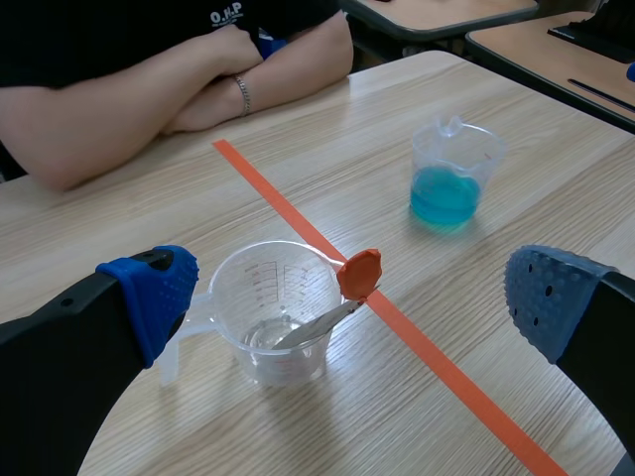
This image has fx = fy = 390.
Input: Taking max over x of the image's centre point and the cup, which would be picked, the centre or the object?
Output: the object
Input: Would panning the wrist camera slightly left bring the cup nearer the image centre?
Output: no
